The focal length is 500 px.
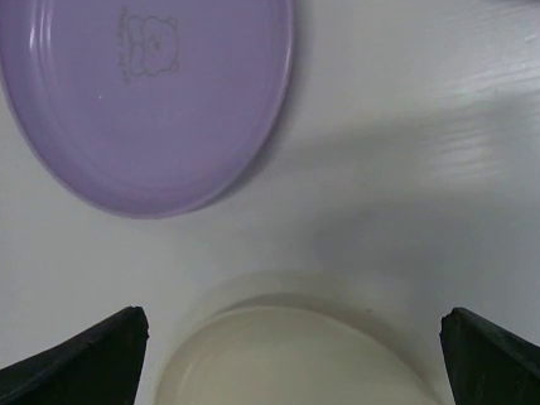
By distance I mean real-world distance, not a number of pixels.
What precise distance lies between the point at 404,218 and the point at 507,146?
60 millimetres

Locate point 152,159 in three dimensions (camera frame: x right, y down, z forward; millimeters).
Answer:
(-72, -26, 311)

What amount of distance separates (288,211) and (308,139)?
42mm

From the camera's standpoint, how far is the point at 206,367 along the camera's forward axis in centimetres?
31.0

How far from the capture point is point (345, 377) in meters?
0.274

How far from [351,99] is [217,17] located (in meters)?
0.088

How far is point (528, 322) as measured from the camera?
0.231m

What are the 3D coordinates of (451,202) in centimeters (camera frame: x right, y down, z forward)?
(9.0, 0.0, 24.1)

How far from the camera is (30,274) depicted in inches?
14.94

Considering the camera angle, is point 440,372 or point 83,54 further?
point 83,54

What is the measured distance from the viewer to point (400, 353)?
10.30 inches

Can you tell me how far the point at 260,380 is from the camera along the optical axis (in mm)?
299

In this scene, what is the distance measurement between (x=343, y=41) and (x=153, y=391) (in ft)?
0.854

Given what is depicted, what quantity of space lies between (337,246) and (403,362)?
0.231ft

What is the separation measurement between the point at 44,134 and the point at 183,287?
13.2 centimetres

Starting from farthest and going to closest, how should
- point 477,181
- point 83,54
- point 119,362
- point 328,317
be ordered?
point 83,54, point 328,317, point 477,181, point 119,362

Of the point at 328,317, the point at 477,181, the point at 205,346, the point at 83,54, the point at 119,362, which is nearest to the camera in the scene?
the point at 119,362

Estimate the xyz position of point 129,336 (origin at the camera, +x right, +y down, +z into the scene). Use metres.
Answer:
(-0.038, 0.036, 0.133)

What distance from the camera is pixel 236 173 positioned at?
270 millimetres

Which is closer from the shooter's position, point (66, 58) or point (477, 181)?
point (477, 181)

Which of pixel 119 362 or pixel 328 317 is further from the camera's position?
pixel 328 317

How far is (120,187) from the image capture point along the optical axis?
317 mm

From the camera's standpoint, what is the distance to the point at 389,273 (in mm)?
259
